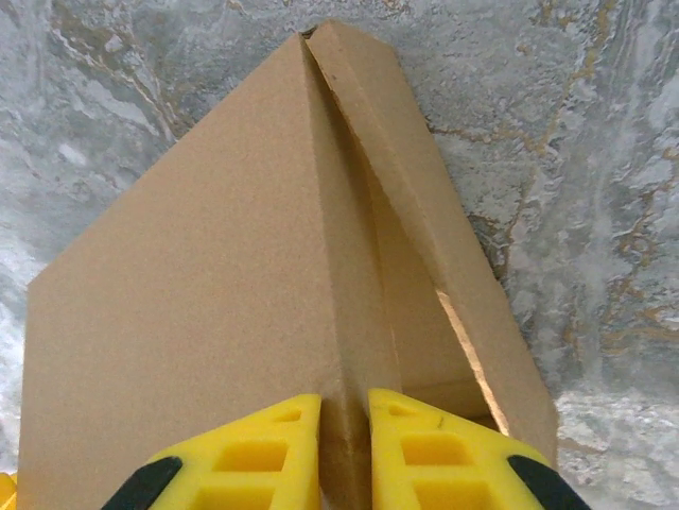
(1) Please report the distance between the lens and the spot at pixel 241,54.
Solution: 7.7 inches
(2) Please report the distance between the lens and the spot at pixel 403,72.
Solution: 6.3 inches
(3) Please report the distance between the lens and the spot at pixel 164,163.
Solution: 6.4 inches
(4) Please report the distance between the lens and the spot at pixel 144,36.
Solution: 8.9 inches
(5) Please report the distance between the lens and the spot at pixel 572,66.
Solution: 5.2 inches
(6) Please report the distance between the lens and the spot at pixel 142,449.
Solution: 5.8 inches
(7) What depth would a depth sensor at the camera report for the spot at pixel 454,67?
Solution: 5.9 inches
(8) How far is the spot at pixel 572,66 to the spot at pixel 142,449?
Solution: 7.7 inches
